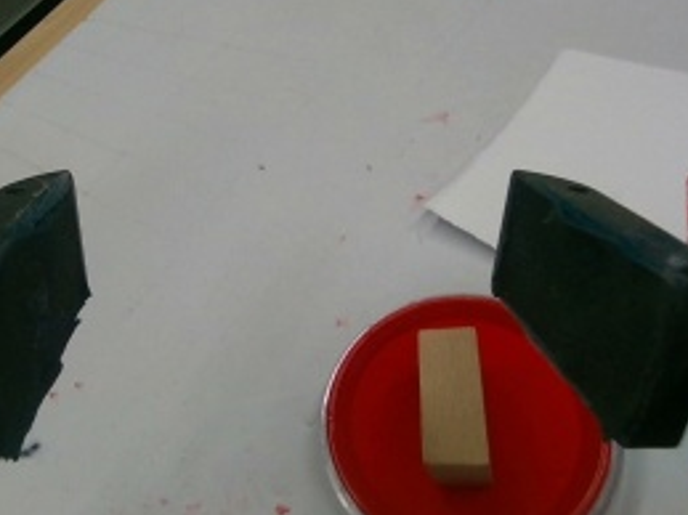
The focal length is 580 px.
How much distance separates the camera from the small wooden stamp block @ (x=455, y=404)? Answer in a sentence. The small wooden stamp block @ (x=455, y=404) has a depth from the camera of 146 millimeters.
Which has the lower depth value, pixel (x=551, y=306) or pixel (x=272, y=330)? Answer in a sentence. Weighing pixel (x=551, y=306) against pixel (x=272, y=330) for camera distance, the nearer is pixel (x=551, y=306).
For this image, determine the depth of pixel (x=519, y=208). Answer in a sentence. Looking through the camera, pixel (x=519, y=208) is about 104 millimeters away.
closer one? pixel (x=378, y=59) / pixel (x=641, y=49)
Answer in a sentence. Depth-wise, of pixel (x=378, y=59) and pixel (x=641, y=49), the nearer is pixel (x=641, y=49).
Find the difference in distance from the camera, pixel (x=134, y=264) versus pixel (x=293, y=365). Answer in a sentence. Measured from the camera, pixel (x=134, y=264) sits behind pixel (x=293, y=365) by 44 millimeters.
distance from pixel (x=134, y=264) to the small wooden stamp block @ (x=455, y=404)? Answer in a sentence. The Euclidean distance from pixel (x=134, y=264) to the small wooden stamp block @ (x=455, y=404) measures 160 millimeters.
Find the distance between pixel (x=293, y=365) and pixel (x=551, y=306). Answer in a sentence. Between pixel (x=293, y=365) and pixel (x=551, y=306), the distance is 120 millimeters.
